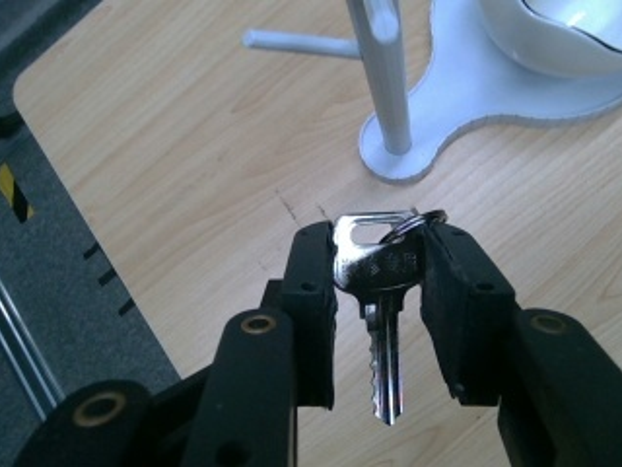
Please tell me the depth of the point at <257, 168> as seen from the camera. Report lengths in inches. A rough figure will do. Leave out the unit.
13
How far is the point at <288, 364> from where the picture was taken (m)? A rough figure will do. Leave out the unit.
0.06
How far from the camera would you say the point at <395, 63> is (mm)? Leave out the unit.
191
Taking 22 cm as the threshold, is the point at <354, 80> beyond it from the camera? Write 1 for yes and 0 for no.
1
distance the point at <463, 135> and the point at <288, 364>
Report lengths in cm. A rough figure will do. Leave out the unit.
28
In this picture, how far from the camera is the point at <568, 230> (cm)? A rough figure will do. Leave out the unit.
28
